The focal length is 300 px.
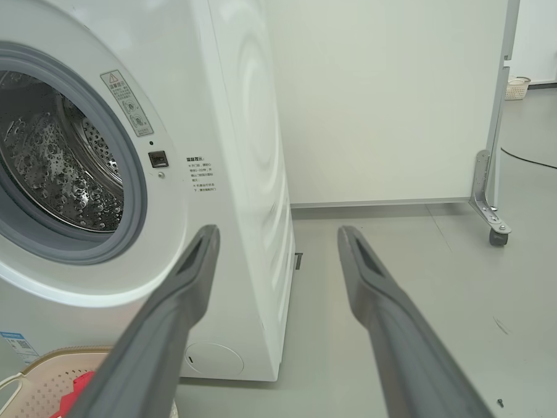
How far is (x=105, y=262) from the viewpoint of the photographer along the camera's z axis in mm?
475

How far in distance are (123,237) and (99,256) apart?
0.225ft

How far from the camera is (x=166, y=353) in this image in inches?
2.49

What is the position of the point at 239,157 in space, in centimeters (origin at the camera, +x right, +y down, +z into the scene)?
(-5.4, -6.9, 40.7)

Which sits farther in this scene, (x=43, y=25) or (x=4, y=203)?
(x=4, y=203)

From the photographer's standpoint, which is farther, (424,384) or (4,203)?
(4,203)

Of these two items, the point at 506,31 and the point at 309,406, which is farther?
the point at 506,31

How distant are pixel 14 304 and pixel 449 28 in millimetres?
1162

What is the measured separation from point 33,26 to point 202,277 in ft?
1.355

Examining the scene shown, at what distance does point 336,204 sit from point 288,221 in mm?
260

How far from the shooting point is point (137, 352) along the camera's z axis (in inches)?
2.36

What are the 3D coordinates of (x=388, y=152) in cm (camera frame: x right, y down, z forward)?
(33.1, -17.4, 95.5)

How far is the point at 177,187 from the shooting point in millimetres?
395

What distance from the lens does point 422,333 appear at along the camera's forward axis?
0.069 m

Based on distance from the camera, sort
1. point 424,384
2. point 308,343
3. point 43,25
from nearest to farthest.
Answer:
1. point 424,384
2. point 43,25
3. point 308,343

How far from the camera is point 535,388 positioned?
0.511 meters

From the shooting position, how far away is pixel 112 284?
492 millimetres

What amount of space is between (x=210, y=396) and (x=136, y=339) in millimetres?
615

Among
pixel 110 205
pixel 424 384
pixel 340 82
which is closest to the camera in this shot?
pixel 424 384

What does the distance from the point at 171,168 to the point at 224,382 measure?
1.481ft

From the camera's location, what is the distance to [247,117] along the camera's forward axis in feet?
1.512

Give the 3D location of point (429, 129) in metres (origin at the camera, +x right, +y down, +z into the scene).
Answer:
(0.432, -0.229, 0.913)

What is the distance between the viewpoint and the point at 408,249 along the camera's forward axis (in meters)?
0.908
